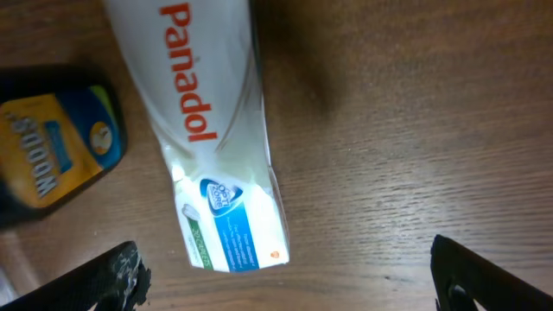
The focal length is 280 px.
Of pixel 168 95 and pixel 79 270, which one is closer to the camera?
pixel 79 270

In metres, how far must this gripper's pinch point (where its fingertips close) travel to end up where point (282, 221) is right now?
0.033

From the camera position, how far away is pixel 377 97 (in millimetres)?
132

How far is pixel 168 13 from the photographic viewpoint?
94mm

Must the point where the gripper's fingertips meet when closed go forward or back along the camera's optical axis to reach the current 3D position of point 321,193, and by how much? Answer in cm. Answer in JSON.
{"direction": "forward", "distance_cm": 5.7}

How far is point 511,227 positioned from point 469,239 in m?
0.022

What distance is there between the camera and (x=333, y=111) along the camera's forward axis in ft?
0.443

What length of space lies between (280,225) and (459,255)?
0.224 feet

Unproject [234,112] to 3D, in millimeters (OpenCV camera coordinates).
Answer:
(-14, -15, 103)

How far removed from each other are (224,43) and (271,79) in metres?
0.038

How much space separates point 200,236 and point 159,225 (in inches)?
1.95

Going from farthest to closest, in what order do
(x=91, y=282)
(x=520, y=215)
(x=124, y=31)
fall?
(x=520, y=215), (x=124, y=31), (x=91, y=282)

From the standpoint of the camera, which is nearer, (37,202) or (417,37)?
(37,202)

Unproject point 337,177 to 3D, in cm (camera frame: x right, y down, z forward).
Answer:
(3.3, 1.2, 14.7)

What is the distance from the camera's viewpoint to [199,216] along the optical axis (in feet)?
0.399

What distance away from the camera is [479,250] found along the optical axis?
0.531ft

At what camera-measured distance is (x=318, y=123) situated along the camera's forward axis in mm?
137

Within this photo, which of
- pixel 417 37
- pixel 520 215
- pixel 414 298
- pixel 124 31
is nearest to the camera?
pixel 124 31

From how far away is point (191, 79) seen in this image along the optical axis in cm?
10.0

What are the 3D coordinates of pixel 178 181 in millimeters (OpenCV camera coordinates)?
(-40, 11, 116)

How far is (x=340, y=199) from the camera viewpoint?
15.2 centimetres

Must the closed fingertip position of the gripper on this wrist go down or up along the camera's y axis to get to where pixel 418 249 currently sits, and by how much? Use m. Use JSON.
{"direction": "down", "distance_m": 0.021}

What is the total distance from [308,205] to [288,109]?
55mm

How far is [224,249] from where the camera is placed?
127mm

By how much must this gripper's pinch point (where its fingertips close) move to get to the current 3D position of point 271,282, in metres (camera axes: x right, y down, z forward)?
(-0.001, 0.046, 0.081)

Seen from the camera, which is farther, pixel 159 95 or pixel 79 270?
pixel 159 95

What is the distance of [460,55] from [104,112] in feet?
0.527
